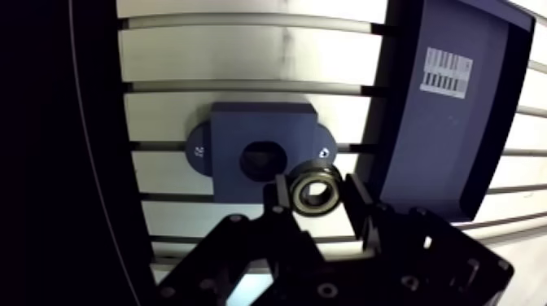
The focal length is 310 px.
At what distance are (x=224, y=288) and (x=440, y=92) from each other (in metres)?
0.226

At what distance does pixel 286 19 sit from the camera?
0.693 feet

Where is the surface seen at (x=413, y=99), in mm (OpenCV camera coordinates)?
(123, -46, 229)

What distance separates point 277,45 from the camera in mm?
213

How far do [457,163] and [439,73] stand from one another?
0.095 m

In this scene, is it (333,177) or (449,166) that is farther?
(449,166)

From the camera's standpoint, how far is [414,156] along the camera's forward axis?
0.832 ft

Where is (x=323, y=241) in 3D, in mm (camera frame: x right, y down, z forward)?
(62, 86, 302)

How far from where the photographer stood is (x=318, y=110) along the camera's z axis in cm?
23.8

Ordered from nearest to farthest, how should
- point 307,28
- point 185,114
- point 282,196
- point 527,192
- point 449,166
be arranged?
point 282,196, point 307,28, point 185,114, point 449,166, point 527,192

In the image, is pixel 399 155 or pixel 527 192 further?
pixel 527 192

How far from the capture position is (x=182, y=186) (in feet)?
0.860

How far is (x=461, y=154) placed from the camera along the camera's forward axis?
0.833 ft

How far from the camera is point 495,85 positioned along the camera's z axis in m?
0.223

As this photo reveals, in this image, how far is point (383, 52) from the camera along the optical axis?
217 mm

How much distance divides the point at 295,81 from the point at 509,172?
0.273 meters

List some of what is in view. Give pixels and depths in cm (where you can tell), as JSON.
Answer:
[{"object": "dark blue housing block", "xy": [244, 134], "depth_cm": 21.7}, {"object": "slotted aluminium table", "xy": [203, 76], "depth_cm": 22.1}, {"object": "barcode label", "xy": [446, 73], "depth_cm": 21.9}, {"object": "small steel ring bearing", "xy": [315, 191]}]
